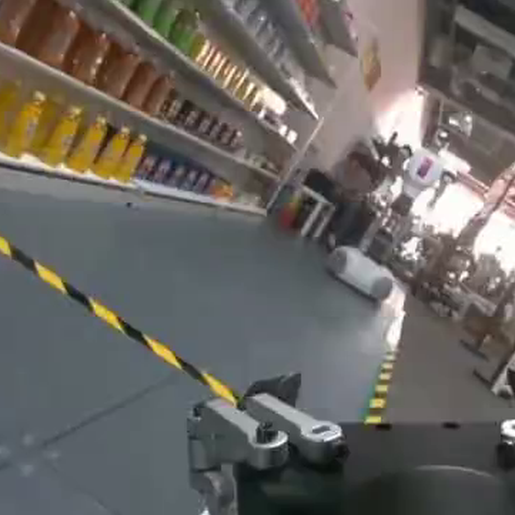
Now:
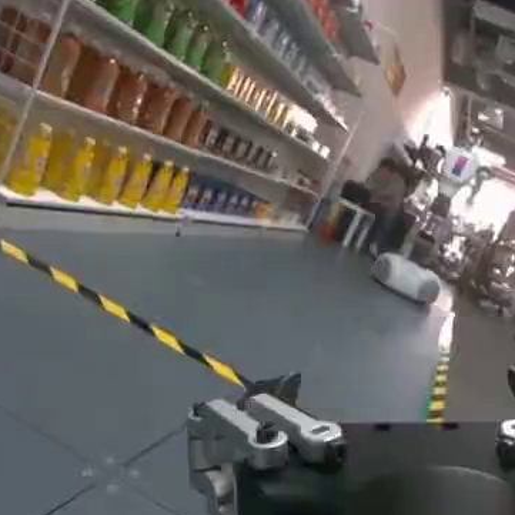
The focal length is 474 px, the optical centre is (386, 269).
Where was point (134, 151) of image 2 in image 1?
[88, 113]
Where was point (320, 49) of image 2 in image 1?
[297, 32]
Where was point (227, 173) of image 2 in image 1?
[188, 147]
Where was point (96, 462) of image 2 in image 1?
[12, 441]
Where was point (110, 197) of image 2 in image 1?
[57, 158]
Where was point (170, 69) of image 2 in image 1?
[136, 32]
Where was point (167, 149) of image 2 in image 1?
[125, 114]
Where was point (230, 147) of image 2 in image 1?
[193, 121]
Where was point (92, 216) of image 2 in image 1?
[34, 176]
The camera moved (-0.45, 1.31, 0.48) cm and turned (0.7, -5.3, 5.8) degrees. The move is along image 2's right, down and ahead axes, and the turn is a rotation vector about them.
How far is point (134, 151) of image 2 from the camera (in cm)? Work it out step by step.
Same point in image 1: (88, 113)
Lens distortion: small
With the camera's turn undone = (88, 113) rotated by (-0.7, 5.3, -5.8) degrees = (134, 154)
Parallax in y = 154 - 151 = 3 px, too small to triangulate
Depth ≈ 205.9 cm
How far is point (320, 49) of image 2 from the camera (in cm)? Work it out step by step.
Same point in image 1: (297, 32)
Lens distortion: small
With the camera's turn undone = (297, 32) rotated by (-0.7, 5.3, -5.8) degrees = (319, 50)
Parallax in x = 319 - 320 = -1 px, too small to triangulate
Depth ≈ 312.3 cm
